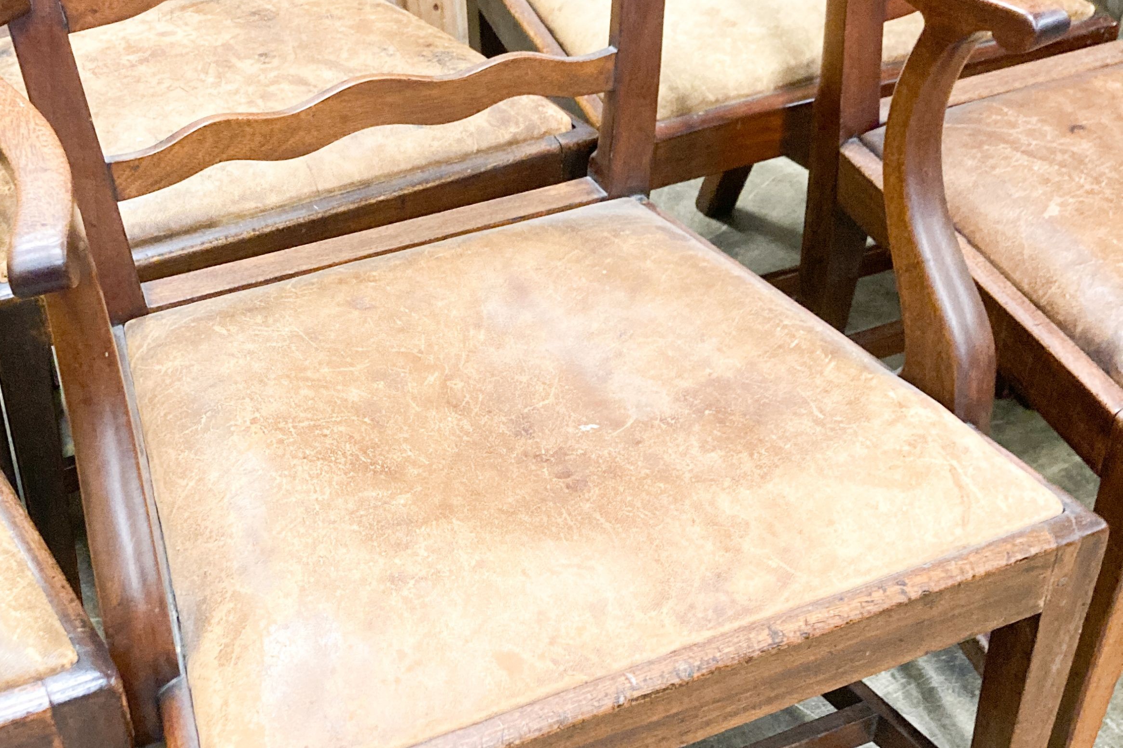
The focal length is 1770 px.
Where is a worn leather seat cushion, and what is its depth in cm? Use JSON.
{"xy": [516, 478], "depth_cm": 100.1}
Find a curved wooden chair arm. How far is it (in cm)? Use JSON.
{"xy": [917, 94], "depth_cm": 107.2}
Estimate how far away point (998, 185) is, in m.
1.207
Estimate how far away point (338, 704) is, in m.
0.895
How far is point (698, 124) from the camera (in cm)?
142.1
